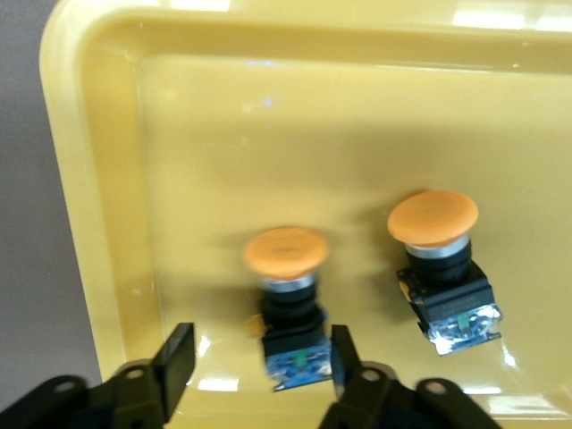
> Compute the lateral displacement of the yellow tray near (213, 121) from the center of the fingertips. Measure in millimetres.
I'd say 24 mm left.
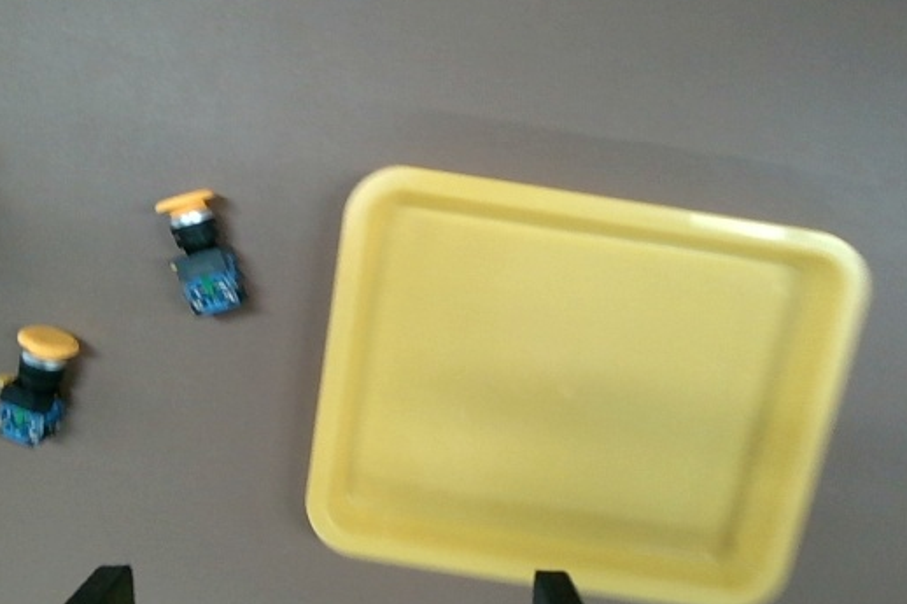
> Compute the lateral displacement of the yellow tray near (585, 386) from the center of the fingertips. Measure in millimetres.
I'd say 152 mm right.
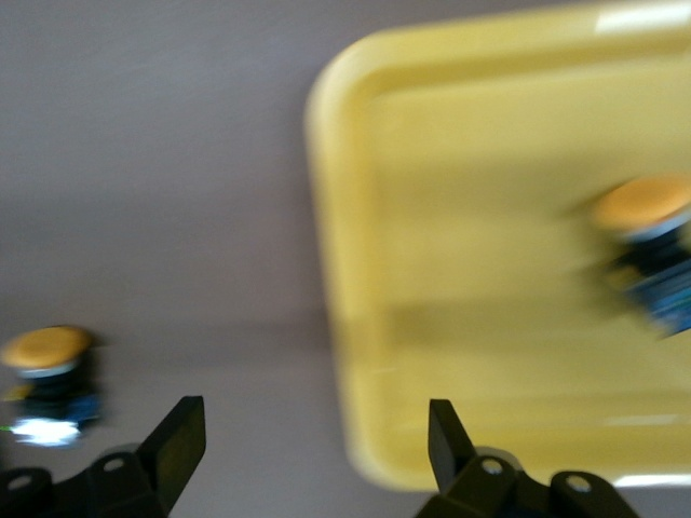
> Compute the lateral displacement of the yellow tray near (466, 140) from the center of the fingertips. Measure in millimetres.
I'd say 75 mm right.
